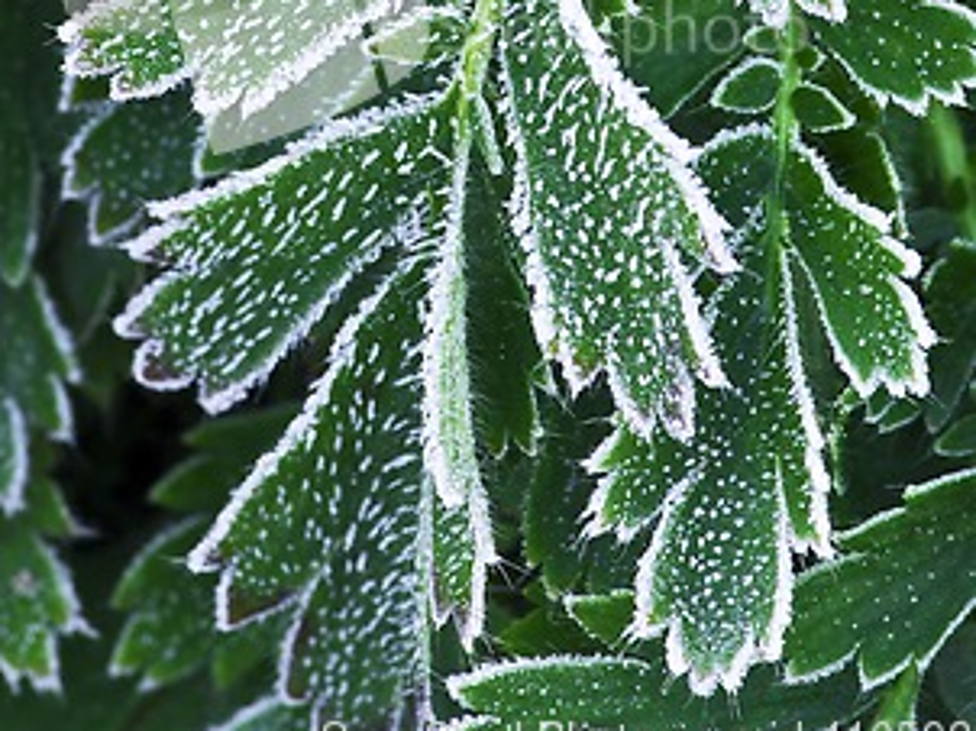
Question: farther from camera: the surface at [8, 215] or the frosted leaf at [725, 467]?
A) the frosted leaf at [725, 467] B) the surface at [8, 215]
Answer: B

Question: Could you estimate how far the surface at [822, 40] is from the camera?
A) 491 millimetres B) 310 millimetres C) 196 millimetres D) 124 millimetres
Answer: C

Question: How far is the frosted leaf at [725, 467] to the surface at [8, 215]?
A) 127 millimetres B) 67 millimetres C) 240 millimetres D) 454 millimetres
Answer: B

Question: Next, the distance between the surface at [822, 40] and the surface at [570, 260].
A) 75 millimetres B) 26 millimetres C) 44 millimetres D) 15 millimetres
Answer: B

Question: Please tell me the depth of the surface at [334, 88] as seen from the camera.
A) 280 millimetres B) 198 millimetres C) 397 millimetres D) 562 millimetres
Answer: B

Question: So is the surface at [570, 260] further from the camera than 100 millimetres, would you say?
A) No B) Yes
Answer: B

